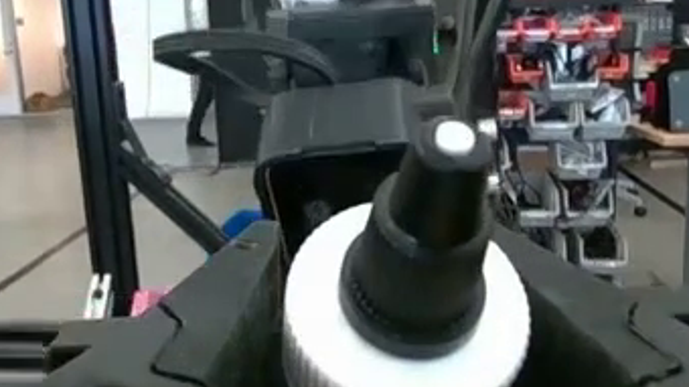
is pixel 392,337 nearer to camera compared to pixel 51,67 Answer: Yes
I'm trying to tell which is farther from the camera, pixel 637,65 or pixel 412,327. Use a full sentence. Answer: Between pixel 637,65 and pixel 412,327, the one lying at greater depth is pixel 637,65.
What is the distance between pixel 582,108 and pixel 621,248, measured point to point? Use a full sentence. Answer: The vector from pixel 582,108 to pixel 621,248 has a length of 0.54 m.
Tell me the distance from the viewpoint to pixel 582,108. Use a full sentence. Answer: Pixel 582,108 appears at a camera distance of 2.16 m.
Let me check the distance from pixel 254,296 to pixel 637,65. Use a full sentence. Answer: Pixel 254,296 and pixel 637,65 are 2.36 m apart.
